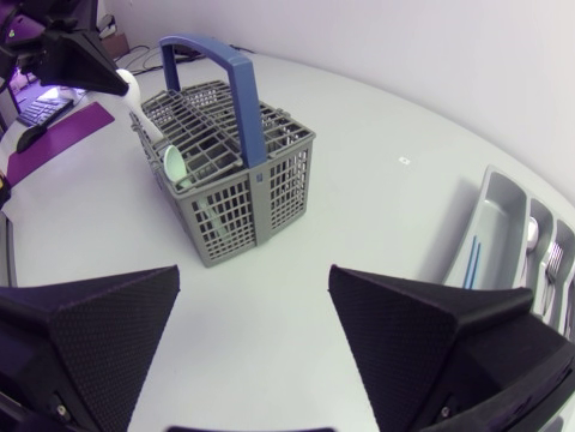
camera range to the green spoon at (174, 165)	216mm.
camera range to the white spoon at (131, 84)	190mm.
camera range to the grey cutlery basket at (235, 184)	225mm.
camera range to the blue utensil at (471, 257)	298mm.
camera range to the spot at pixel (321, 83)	647mm.
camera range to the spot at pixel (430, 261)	301mm.
